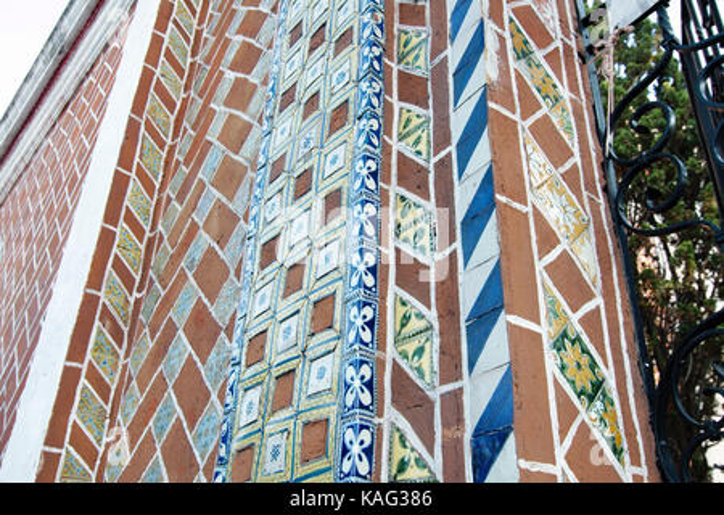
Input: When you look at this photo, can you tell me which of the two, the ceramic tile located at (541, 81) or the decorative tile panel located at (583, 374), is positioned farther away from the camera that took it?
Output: The ceramic tile
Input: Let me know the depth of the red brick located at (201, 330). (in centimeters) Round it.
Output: 193 cm
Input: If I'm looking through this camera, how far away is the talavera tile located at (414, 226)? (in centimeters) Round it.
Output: 148 cm
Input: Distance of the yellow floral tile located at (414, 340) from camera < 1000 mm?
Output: No
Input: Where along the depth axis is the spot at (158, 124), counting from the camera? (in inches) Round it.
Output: 98 in
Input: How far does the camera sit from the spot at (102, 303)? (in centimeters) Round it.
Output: 216 cm
